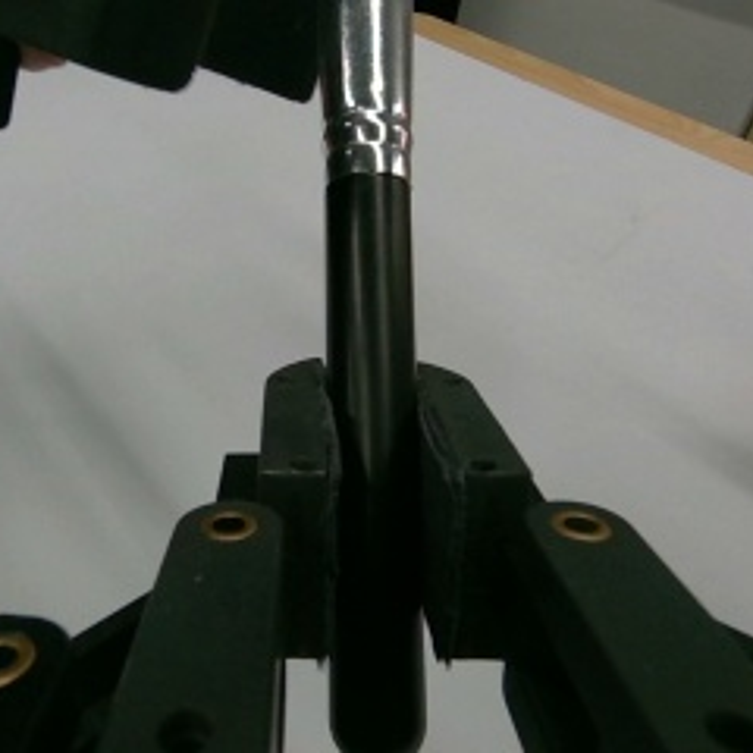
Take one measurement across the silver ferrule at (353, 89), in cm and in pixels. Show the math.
True span ≈ 1.0 cm
Edges: (321, 89), (409, 89)
Span in the image = 409 - 321 = 88 px
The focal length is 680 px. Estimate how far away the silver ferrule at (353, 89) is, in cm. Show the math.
Depth = focal length × true span / span in the image = 680 × 1.0 / 88 = 7.7 cm
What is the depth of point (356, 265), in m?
0.079
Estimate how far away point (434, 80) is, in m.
0.469
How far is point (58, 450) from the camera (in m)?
0.228
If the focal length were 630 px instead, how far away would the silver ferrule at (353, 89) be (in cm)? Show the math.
Depth = focal length × true span / span in the image = 630 × 1.0 / 88 = 7.2 cm
